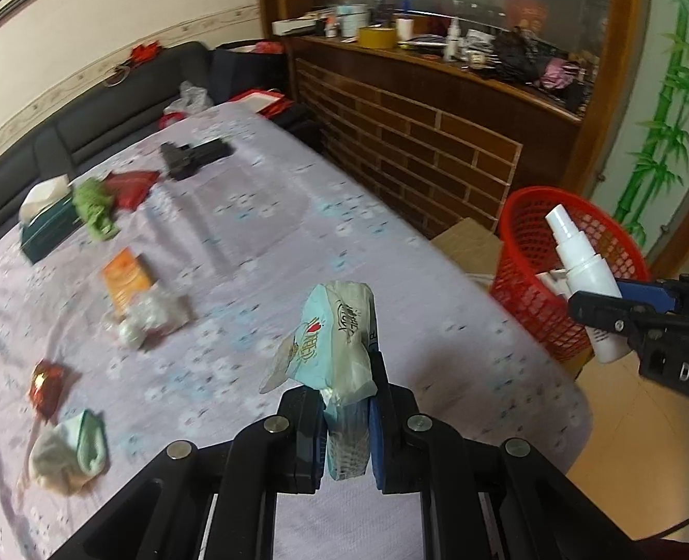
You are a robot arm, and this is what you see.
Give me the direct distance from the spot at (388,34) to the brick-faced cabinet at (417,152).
0.327 m
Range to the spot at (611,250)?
0.304 m
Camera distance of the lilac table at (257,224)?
0.364 m
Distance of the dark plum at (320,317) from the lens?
I'd need a view that shows the dark plum, and this one doesn't.
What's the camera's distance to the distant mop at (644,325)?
I can't spot any distant mop.
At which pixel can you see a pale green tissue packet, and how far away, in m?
(334,344), 0.102 m
